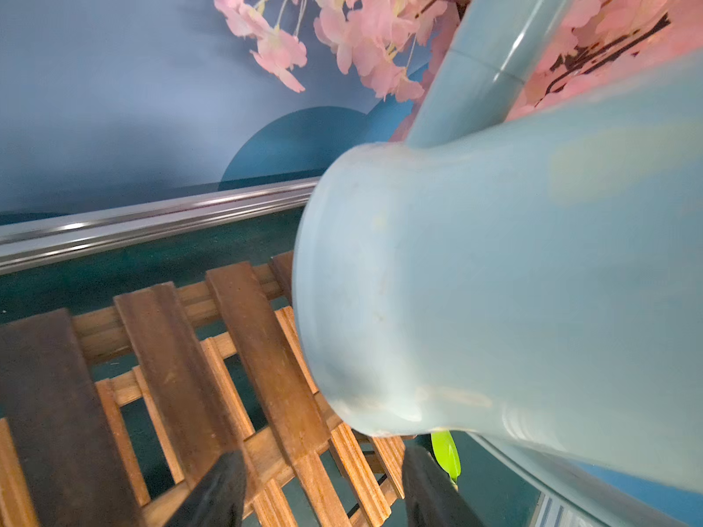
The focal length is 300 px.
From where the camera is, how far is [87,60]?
0.742ft

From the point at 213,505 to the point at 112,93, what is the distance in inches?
12.99

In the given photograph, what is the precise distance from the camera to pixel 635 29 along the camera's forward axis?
0.23 meters

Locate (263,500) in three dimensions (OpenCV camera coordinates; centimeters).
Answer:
(-6.8, 16.9, 21.2)

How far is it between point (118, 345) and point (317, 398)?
9.3 cm

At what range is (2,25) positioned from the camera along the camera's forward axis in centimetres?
18.5

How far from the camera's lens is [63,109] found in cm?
23.9

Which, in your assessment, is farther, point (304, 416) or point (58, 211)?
point (58, 211)

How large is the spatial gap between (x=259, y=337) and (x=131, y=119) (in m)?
0.28

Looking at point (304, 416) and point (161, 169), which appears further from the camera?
point (161, 169)

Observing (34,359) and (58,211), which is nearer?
(34,359)

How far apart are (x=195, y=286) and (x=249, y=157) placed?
31.3 centimetres

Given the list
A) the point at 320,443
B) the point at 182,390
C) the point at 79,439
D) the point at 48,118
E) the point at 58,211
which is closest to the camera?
the point at 79,439

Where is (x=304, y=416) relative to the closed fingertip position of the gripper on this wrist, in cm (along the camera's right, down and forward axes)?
(-1.5, 1.4, 4.6)

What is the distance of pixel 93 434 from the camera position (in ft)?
0.31

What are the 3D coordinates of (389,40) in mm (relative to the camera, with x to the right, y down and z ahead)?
(27, -156, 232)

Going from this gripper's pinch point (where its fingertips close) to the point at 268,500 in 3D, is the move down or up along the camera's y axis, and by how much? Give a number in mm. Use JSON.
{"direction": "down", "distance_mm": 116}

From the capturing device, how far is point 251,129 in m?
0.38

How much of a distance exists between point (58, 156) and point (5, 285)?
0.14 metres

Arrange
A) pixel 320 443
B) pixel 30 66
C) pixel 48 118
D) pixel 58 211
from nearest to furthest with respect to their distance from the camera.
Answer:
pixel 320 443 → pixel 30 66 → pixel 48 118 → pixel 58 211

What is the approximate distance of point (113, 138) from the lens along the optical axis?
28.3cm

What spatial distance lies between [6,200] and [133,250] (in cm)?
11.6

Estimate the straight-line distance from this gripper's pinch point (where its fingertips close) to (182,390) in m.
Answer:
0.07

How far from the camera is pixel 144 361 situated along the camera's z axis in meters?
0.11

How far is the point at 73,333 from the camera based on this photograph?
10.4 centimetres

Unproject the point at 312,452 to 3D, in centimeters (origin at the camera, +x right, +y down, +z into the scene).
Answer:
(-1.9, 8.3, 13.4)

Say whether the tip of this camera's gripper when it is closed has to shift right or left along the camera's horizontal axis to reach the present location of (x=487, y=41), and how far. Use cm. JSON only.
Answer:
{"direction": "right", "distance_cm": 4.6}
